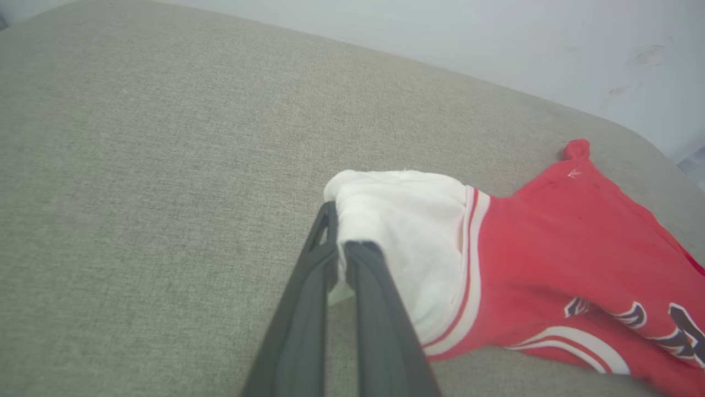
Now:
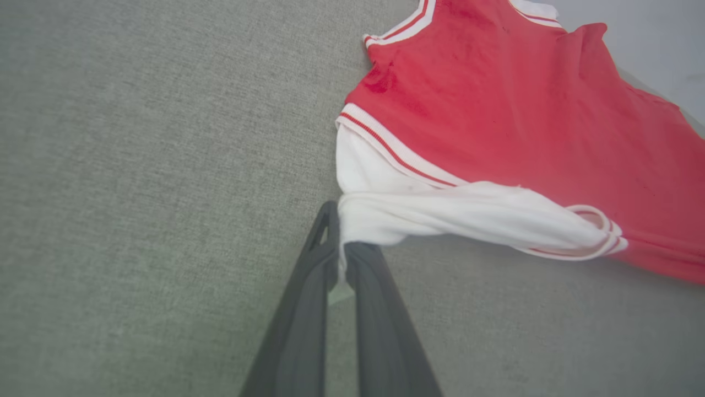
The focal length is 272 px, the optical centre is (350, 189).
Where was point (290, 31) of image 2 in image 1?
[214, 128]
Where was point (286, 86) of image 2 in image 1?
[208, 175]
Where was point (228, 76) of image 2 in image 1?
[157, 175]
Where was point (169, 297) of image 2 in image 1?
[99, 378]
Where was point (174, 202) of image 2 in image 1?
[105, 291]
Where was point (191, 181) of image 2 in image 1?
[120, 270]
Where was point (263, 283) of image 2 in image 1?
[186, 354]
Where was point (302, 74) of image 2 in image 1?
[223, 162]
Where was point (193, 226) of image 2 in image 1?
[121, 310]
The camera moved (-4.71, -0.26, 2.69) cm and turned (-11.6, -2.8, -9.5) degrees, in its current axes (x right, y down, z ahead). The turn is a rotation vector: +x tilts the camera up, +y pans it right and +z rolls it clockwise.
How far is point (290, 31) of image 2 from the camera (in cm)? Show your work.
Same point in image 1: (214, 128)
Lens distortion: small
Without the rotation = (214, 128) rotated by (11.6, 2.8, 9.5) degrees = (238, 46)
Disparity in x = 238 - 290 = -52 px
Pixels from centre = 238 - 350 = -112 px
Depth = (focal length * move right - pixels from centre * move ahead) / disparity = (272 * (-4.71) - (-112) * 2.69) / (-52) = (-1281.12 - (-301.28)) / (-52) = -979.84 / (-52) = 18.8 cm
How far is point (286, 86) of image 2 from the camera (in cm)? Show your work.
Same point in image 1: (208, 175)
Lens distortion: small
Without the rotation = (208, 175) rotated by (11.6, 2.8, 9.5) degrees = (228, 97)
Disparity in x = 228 - 286 = -58 px
Pixels from centre = 228 - 350 = -122 px
Depth = (focal length * move right - pixels from centre * move ahead) / disparity = (272 * (-4.71) - (-122) * 2.69) / (-58) = (-1281.12 - (-328.18)) / (-58) = -952.94 / (-58) = 16.4 cm
